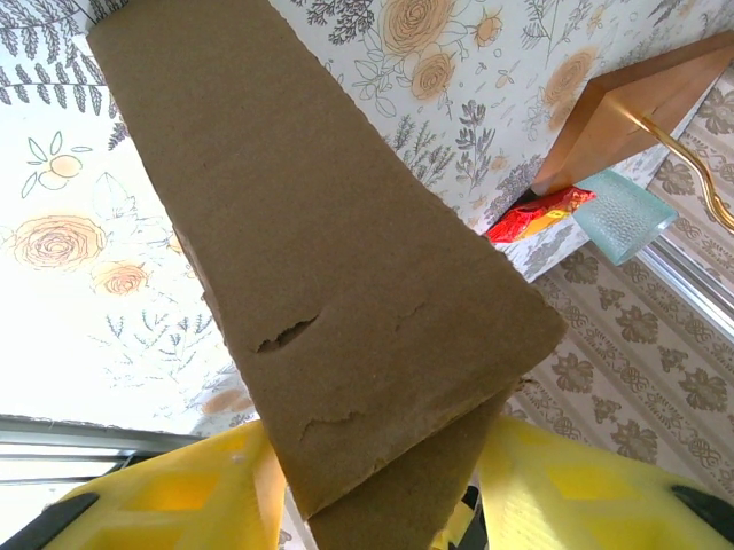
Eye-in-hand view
Of the surface at (490,339) and the surface at (623,336), the one sitting further away is the surface at (623,336).
The camera sees the surface at (146,156) at a depth of 0.111 meters.
The surface at (282,73) lies at roughly 0.114 meters from the camera.
The nearer to the camera, of the surface at (295,423) and the surface at (59,147), is the surface at (295,423).
The depth of the surface at (658,463) is 0.669 meters.
Going straight from the surface at (146,156) to the surface at (295,423) covers 0.077 meters.
The actual distance between the surface at (490,339) and the surface at (658,463) is close to 0.771 meters.
